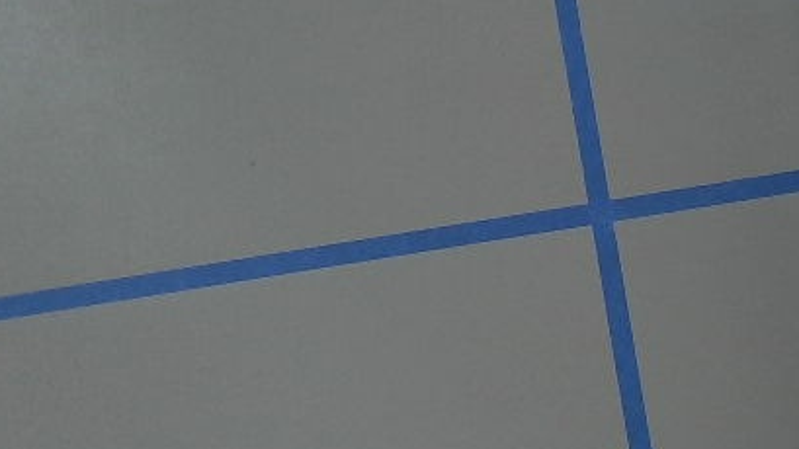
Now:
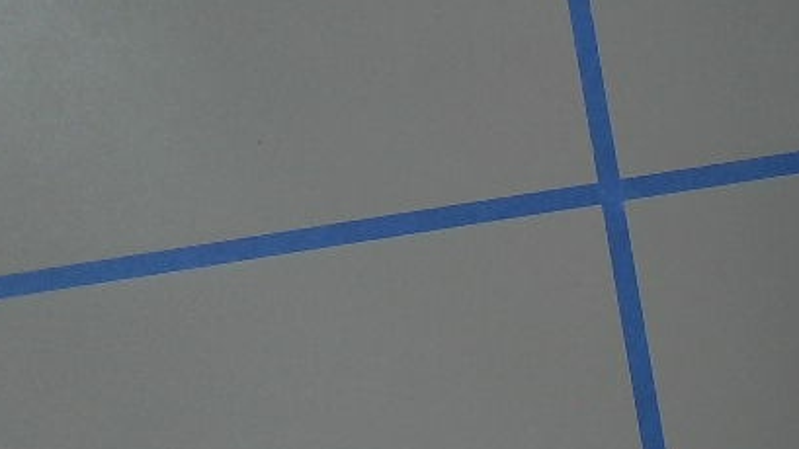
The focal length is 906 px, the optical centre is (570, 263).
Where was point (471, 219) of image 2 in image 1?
[462, 240]
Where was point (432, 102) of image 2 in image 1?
[424, 123]
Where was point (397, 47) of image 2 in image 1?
[389, 69]
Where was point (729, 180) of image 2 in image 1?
[718, 200]
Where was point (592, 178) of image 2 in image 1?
[583, 199]
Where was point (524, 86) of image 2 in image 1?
[515, 108]
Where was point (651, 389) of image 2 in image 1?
[640, 408]
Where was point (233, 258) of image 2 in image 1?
[227, 279]
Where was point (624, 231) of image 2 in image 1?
[614, 251]
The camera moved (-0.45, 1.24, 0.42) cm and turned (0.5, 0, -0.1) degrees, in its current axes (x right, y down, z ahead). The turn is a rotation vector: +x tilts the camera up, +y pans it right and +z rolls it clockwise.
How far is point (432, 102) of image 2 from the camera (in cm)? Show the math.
In image 1: (424, 123)
Lens distortion: small
With the camera's turn undone = (424, 123) rotated by (-0.5, 0, 0.1) degrees = (424, 131)
Disparity in y = 131 - 102 = 29 px
Pixels from centre = 131 - 263 = -132 px
Depth = (focal length * move down - pixels from centre * move ahead) / disparity = (906 * 1.24 - (-132) * 0.42) / 29 = (1123.44 - (-55.44)) / 29 = 1178.88 / 29 = 40.7 cm
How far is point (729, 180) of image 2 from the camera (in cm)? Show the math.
In image 1: (718, 200)
Lens distortion: small
With the camera's turn undone = (718, 200) rotated by (-0.5, 0, 0.1) degrees = (718, 208)
Disparity in y = 208 - 180 = 28 px
Pixels from centre = 208 - 263 = -55 px
Depth = (focal length * move down - pixels from centre * move ahead) / disparity = (906 * 1.24 - (-55) * 0.42) / 28 = (1123.44 - (-23.1)) / 28 = 1146.54 / 28 = 40.9 cm
